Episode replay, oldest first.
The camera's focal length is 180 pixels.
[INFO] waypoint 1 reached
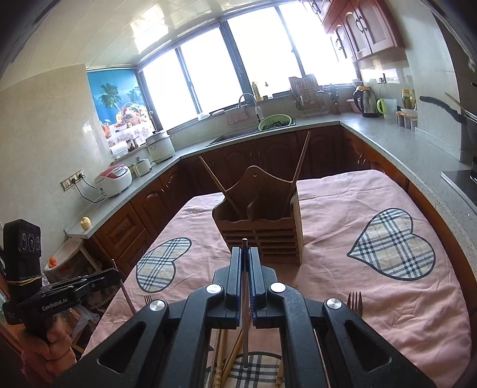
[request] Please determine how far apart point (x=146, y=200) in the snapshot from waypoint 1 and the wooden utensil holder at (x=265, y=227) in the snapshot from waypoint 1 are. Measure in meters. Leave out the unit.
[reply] 1.16
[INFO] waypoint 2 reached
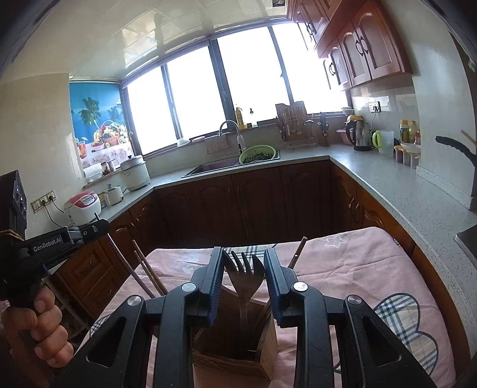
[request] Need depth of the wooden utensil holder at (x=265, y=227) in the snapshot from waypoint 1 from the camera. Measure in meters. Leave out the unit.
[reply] 0.30
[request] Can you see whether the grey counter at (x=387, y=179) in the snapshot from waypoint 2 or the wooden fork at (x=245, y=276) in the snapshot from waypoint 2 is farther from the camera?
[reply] grey counter
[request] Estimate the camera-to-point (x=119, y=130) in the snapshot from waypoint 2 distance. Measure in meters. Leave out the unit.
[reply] 1.68
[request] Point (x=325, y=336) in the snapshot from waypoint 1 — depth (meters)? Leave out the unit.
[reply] 0.05
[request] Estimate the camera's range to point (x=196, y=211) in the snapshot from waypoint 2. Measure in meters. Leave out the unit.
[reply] 1.45
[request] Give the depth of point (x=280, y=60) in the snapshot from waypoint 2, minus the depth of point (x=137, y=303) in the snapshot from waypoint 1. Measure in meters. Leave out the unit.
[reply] 1.06
